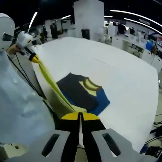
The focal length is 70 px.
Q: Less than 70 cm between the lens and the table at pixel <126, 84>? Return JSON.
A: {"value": true}
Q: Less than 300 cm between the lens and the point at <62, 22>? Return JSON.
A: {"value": false}
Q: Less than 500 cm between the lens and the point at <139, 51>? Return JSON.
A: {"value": true}
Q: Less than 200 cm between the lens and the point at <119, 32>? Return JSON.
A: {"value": false}
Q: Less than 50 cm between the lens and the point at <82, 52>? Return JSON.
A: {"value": false}
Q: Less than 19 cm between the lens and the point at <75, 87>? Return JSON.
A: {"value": false}
